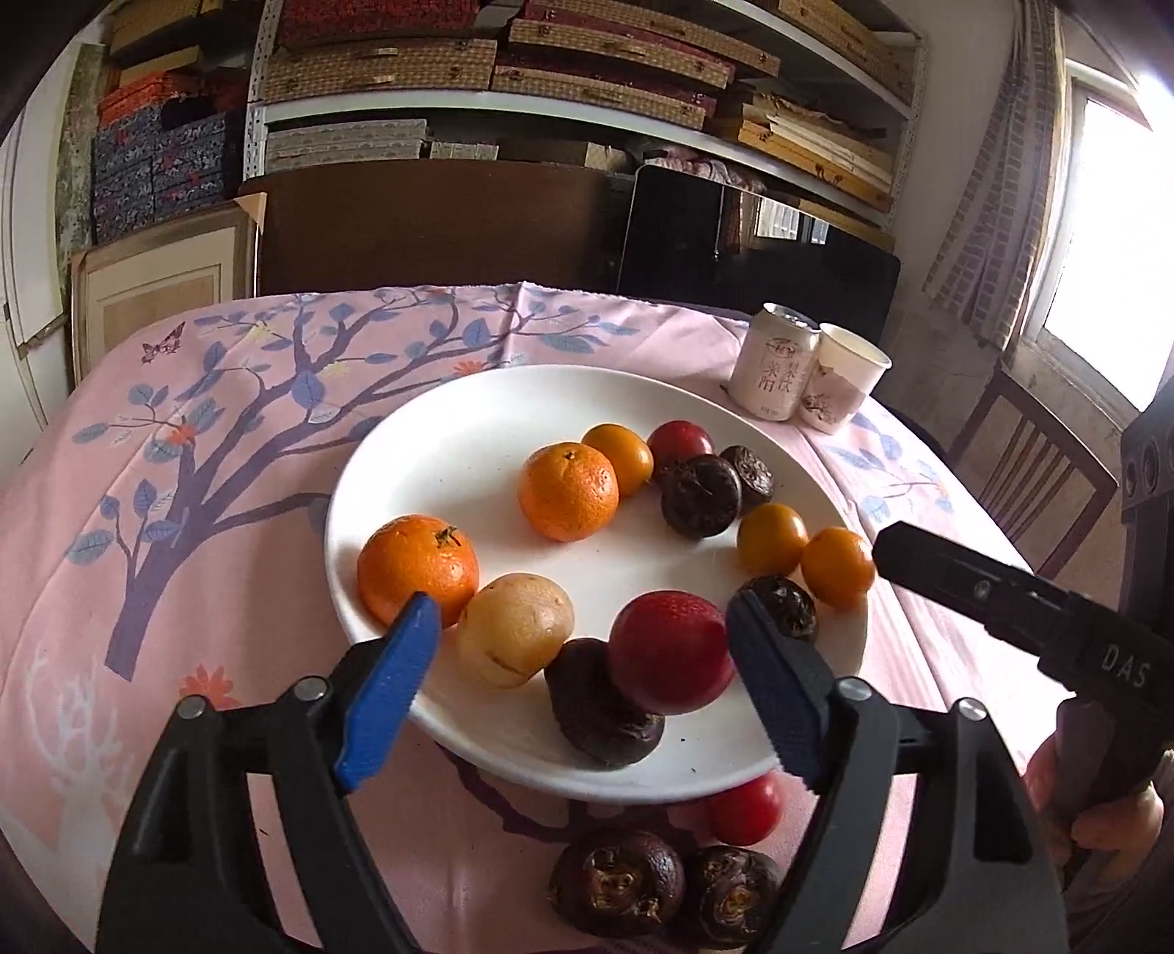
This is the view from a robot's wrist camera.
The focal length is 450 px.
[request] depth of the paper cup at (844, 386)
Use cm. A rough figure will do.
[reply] 33 cm
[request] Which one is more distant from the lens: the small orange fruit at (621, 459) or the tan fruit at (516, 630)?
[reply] the small orange fruit
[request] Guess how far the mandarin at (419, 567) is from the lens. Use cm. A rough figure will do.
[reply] 14 cm
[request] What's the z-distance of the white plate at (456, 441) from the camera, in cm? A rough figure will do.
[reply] 24 cm
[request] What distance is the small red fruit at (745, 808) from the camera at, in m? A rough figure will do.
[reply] 0.11 m
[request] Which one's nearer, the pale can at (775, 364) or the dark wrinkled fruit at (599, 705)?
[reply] the dark wrinkled fruit
